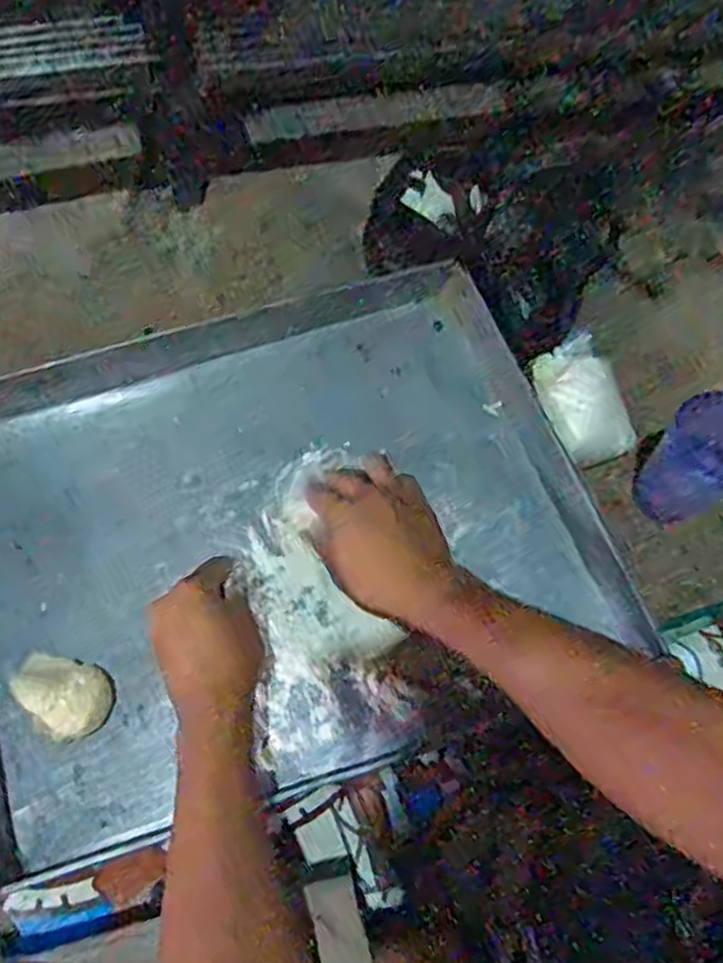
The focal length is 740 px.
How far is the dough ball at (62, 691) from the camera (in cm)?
56.9
